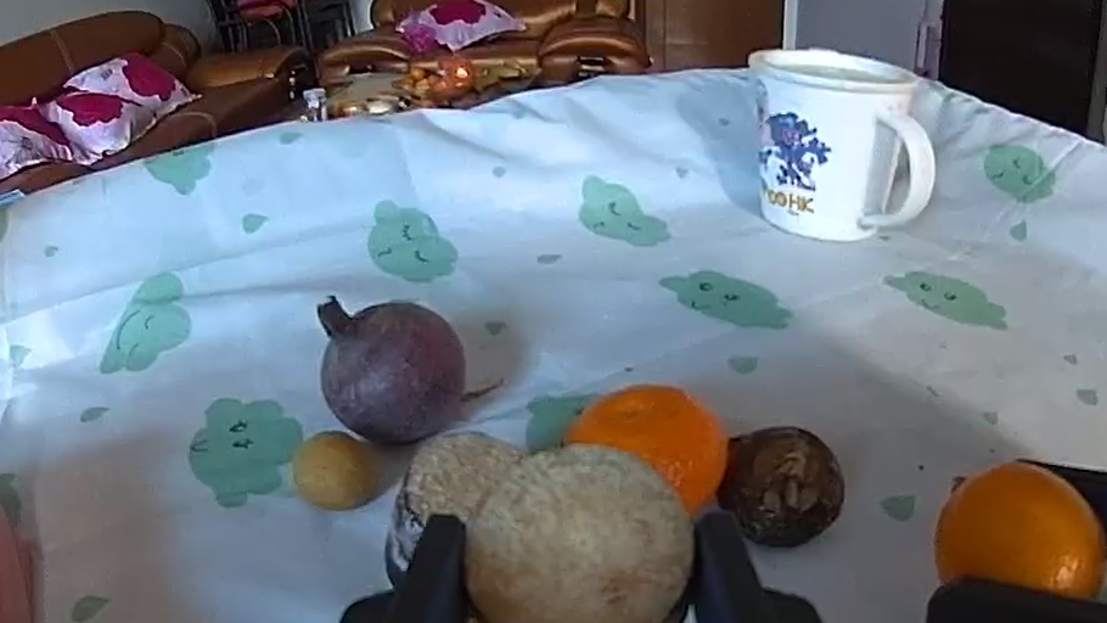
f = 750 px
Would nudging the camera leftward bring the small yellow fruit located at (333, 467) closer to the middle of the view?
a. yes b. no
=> a
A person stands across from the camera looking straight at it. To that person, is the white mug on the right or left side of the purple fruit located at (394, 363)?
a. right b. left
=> b
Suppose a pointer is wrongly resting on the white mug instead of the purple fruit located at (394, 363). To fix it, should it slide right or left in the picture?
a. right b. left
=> b
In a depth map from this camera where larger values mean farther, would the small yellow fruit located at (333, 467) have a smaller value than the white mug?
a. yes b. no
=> a
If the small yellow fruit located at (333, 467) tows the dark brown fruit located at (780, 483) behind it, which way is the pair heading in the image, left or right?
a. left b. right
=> a
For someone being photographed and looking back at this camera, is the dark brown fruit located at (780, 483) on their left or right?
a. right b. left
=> b
